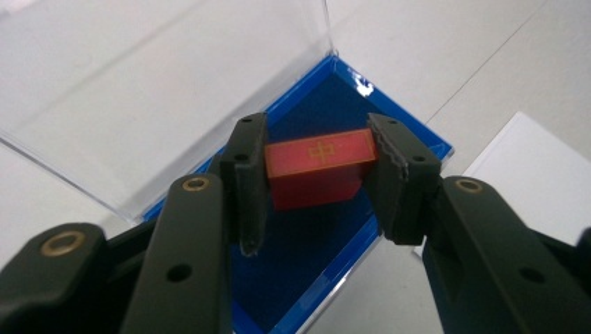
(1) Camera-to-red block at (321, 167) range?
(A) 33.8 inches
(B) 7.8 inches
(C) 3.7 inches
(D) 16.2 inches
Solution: (C) 3.7 inches
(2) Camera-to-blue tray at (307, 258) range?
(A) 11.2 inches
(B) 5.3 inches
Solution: (B) 5.3 inches
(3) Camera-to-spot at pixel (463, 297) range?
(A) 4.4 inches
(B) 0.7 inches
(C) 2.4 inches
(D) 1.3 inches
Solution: (C) 2.4 inches
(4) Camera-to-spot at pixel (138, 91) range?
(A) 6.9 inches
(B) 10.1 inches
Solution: (A) 6.9 inches
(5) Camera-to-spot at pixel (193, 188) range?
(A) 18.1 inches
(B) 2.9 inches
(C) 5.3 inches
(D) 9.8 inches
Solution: (B) 2.9 inches
